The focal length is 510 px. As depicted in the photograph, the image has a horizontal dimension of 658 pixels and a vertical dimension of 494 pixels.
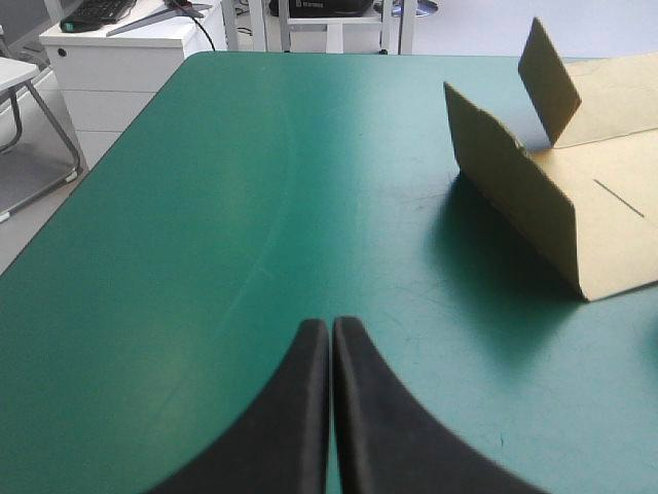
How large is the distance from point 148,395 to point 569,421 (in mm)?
240

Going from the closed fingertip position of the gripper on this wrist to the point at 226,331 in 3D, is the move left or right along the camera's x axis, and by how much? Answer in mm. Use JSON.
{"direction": "left", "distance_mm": 67}

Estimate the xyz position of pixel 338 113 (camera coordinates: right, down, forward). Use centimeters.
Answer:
(1.6, -12.5, 58.7)

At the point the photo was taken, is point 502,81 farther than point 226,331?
Yes

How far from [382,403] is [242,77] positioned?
640 mm

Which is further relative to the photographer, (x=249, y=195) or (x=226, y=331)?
(x=249, y=195)

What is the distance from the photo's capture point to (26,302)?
1.187 feet

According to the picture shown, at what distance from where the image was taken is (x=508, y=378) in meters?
0.307

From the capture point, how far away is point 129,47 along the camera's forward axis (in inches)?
53.15

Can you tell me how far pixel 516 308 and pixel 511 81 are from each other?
0.393 metres

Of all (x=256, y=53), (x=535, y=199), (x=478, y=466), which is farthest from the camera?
(x=256, y=53)

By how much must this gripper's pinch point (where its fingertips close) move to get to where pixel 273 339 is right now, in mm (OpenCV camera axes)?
(-35, 45, 213)

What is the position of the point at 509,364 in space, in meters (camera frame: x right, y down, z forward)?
(0.113, 0.088, 0.315)

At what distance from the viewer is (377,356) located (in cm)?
9.7

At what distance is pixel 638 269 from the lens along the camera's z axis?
1.248ft

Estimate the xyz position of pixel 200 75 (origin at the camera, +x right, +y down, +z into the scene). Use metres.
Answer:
(-0.163, -0.193, 0.675)

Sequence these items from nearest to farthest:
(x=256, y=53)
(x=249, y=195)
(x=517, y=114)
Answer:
(x=249, y=195), (x=517, y=114), (x=256, y=53)

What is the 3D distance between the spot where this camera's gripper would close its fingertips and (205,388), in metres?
0.210

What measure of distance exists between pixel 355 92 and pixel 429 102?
3.62 inches

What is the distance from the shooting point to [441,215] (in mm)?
434

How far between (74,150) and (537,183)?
183.4cm

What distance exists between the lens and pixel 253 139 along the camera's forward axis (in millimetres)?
541

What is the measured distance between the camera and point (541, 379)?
12.06 inches

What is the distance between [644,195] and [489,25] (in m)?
2.496

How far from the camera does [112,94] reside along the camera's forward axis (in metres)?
1.446

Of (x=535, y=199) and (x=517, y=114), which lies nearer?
(x=535, y=199)

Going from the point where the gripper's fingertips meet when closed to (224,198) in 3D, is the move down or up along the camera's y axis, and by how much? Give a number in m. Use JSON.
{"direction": "up", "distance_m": 0.053}
